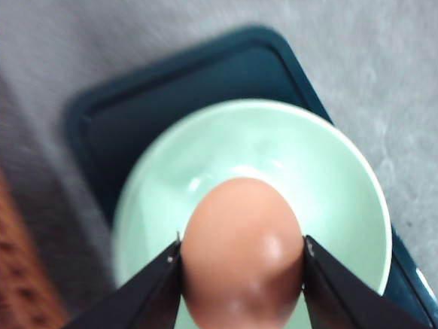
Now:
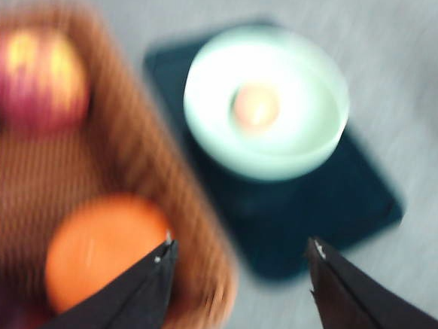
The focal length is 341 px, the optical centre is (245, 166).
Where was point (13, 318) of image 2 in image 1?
out of view
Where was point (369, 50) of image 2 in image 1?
[415, 68]
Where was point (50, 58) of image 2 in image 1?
out of view
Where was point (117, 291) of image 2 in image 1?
on the gripper
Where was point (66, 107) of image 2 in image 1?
out of view
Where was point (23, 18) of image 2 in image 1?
out of view
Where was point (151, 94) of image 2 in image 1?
[75, 189]
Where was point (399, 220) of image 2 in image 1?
out of view
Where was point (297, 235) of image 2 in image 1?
out of view
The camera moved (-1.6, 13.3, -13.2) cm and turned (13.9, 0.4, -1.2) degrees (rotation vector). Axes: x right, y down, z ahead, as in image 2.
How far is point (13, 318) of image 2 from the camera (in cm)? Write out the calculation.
Same point in image 1: out of view, so can't triangulate
Depth ~ 18.4 cm
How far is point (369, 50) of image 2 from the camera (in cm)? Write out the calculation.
Same point in image 1: (415, 68)
Lens distortion: small
Without the rotation = (415, 68) rotated by (-13.9, -0.4, 1.2) degrees = (407, 157)
Parallax in y = 157 - 50 = 107 px
Pixels from centre = 157 - 166 = -9 px
Depth = (focal length * move down - pixels from centre * move ahead) / parallax = (341 * 13.3 - (-9) * (-13.2)) / 107 = (4535.3 - 118.8) / 107 = 4416.5 / 107 = 41.3 cm
